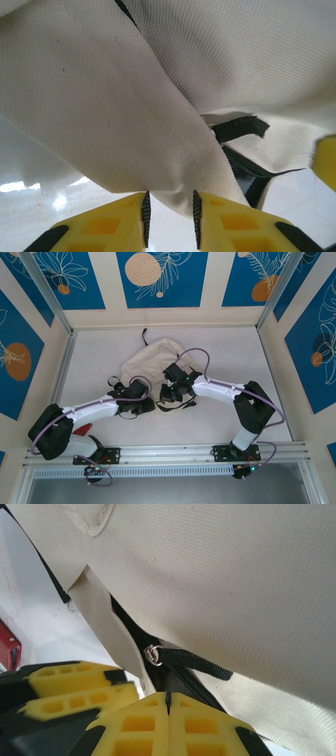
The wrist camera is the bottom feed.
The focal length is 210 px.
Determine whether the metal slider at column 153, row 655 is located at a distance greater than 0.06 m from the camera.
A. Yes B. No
A.
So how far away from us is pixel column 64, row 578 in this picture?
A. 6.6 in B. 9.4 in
A.
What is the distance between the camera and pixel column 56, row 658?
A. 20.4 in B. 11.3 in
B.
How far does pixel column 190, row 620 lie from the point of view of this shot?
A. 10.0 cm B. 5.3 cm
A.
